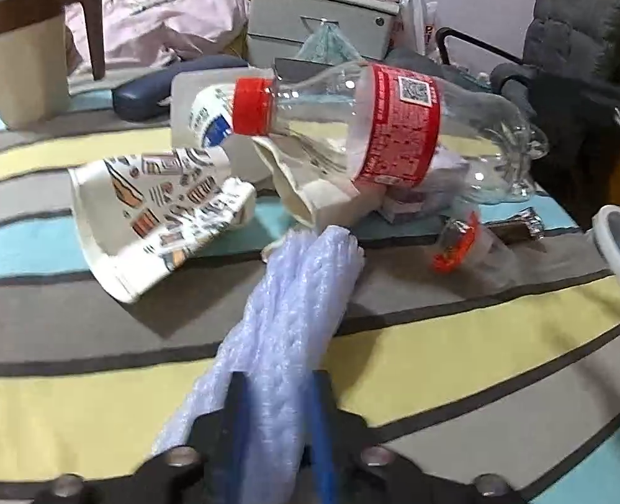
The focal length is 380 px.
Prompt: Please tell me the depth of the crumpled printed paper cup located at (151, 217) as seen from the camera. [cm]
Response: It's about 17.6 centimetres away.

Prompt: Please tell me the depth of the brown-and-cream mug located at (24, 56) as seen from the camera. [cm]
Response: It's about 21.4 centimetres away.

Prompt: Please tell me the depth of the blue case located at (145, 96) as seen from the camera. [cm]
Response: It's about 27.1 centimetres away.

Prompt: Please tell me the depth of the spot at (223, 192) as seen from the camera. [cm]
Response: It's about 18.7 centimetres away.

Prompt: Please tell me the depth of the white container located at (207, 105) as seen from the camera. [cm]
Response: It's about 21.1 centimetres away.

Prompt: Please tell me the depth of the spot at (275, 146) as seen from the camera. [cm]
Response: It's about 16.8 centimetres away.

